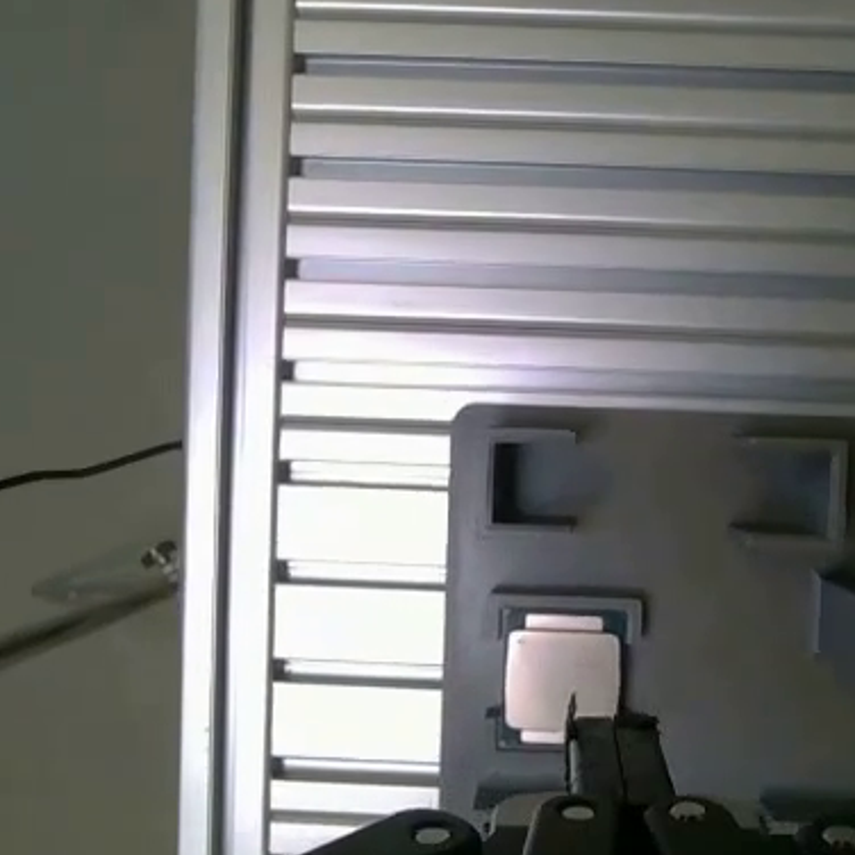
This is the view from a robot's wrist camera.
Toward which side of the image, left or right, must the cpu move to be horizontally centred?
Left.
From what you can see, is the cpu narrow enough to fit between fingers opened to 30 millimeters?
No.
